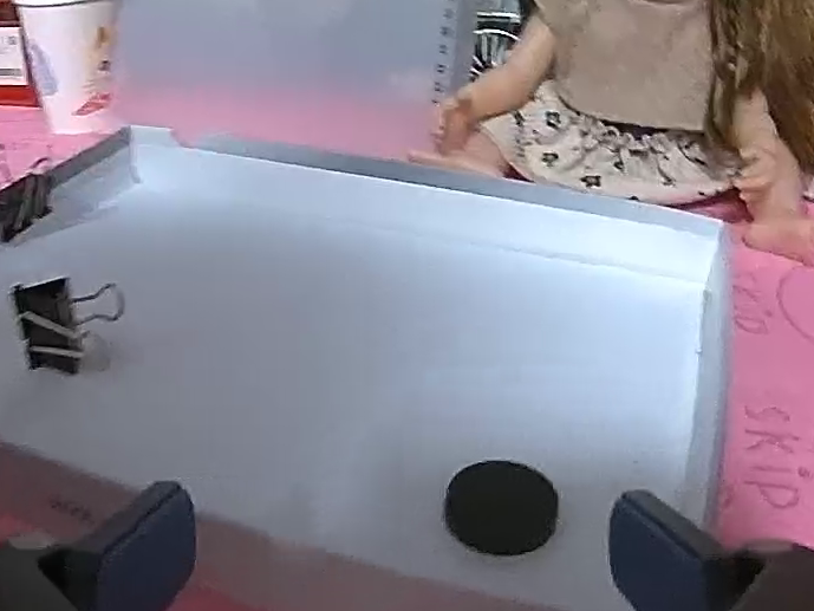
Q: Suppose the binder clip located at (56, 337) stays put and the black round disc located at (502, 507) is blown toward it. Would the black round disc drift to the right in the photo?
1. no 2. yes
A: 1
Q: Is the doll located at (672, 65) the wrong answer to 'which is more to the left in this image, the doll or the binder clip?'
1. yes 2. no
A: 1
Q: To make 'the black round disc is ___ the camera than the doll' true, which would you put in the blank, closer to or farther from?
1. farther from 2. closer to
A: 2
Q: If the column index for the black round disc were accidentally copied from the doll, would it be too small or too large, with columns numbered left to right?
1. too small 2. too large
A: 2
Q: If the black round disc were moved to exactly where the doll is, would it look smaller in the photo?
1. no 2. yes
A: 2
